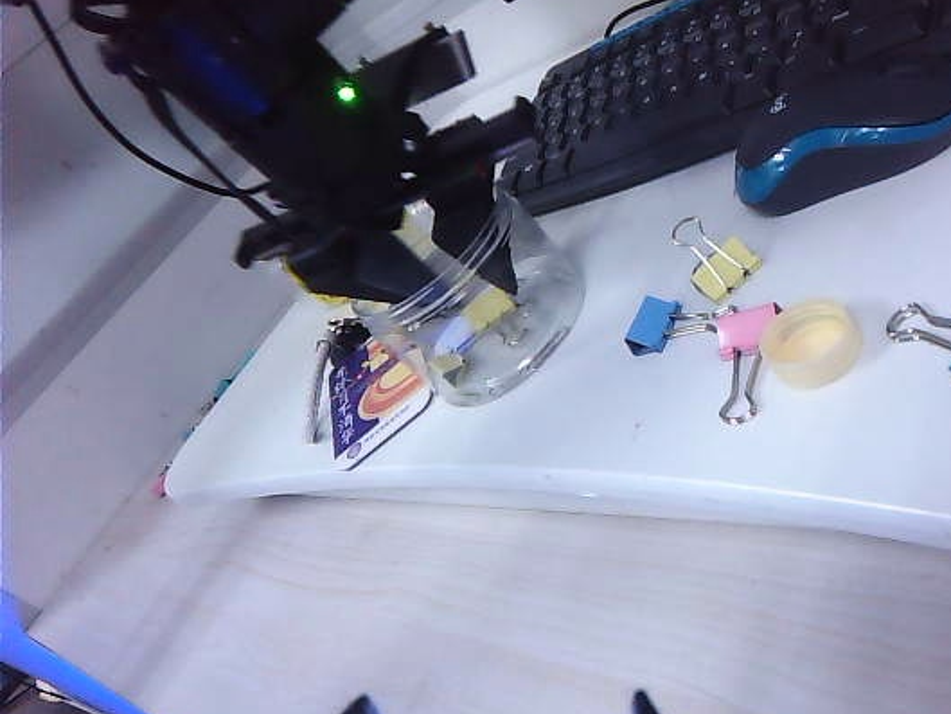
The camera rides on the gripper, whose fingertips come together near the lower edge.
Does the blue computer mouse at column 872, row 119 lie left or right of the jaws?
right

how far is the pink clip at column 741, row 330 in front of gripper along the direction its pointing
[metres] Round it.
0.21

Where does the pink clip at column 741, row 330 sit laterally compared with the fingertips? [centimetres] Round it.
right by 6

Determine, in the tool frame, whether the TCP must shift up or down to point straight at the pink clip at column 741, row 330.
down

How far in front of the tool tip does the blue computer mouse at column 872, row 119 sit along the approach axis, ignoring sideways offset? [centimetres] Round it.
26

